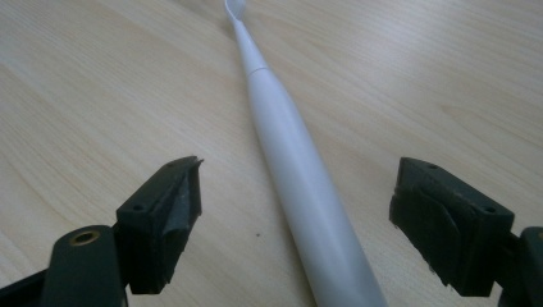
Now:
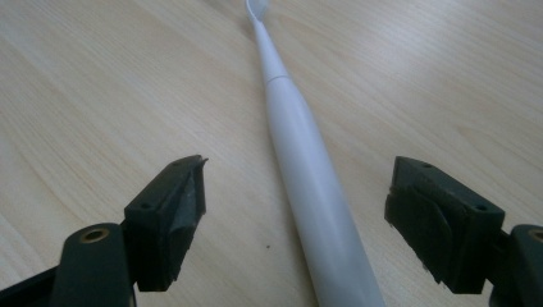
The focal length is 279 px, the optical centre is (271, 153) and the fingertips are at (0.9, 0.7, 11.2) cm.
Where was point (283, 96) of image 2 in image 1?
[264, 88]
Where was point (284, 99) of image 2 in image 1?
[265, 89]
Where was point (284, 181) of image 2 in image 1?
[270, 168]
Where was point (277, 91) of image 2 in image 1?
[258, 83]
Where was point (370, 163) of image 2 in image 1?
[357, 147]
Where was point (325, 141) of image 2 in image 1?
[310, 130]
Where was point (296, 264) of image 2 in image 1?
[287, 250]
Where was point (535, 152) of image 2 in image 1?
[533, 133]
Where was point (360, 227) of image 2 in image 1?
[354, 217]
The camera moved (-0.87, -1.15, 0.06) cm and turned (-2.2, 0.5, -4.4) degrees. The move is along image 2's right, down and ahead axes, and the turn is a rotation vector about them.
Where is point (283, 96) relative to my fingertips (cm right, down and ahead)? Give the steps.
Match in image 1: (264, 88)
Lens distortion: small
Without the rotation = (264, 88) rotated by (2.2, -0.5, 4.4) degrees = (267, 76)
Parallax in y = 76 - 96 = -20 px
Pixels from centre = 76 - 153 = -77 px
Depth = (focal length · move down - pixels from centre · move ahead) / parallax = (279 · (-1.15) - (-77) · 0.06) / (-20) = (-320.85 - (-4.62)) / (-20) = -316.23 / (-20) = 15.8 cm
Right of the camera = (x - centre x) · depth / focal length = (283 - 271) · 15.8 / 279 = 0.7 cm
Down from the camera = (y - centre y) · depth / focal length = (96 - 153) · 15.8 / 279 = -3.2 cm
Offset = (right, down, depth) - fingertips = (0.7, -3.2, 15.8) - (0.9, 0.7, 11.2) = (-0.2, -3.9, 4.6) cm
Would closing now pinch that exact spot? no
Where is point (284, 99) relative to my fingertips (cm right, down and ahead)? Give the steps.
Match in image 1: (265, 89)
Lens distortion: small
Without the rotation = (265, 89) rotated by (2.2, -0.5, 4.4) degrees = (268, 77)
Parallax in y = 77 - 99 = -22 px
Pixels from centre = 77 - 153 = -76 px
Depth = (focal length · move down - pixels from centre · move ahead) / parallax = (279 · (-1.15) - (-76) · 0.06) / (-22) = (-320.85 - (-4.56)) / (-22) = -316.29 / (-22) = 14.4 cm
Right of the camera = (x - centre x) · depth / focal length = (284 - 271) · 14.4 / 279 = 0.7 cm
Down from the camera = (y - centre y) · depth / focal length = (99 - 153) · 14.4 / 279 = -2.8 cm
Offset = (right, down, depth) - fingertips = (0.7, -2.8, 14.4) - (0.9, 0.7, 11.2) = (-0.2, -3.5, 3.2) cm
Would closing now pinch that exact spot? no
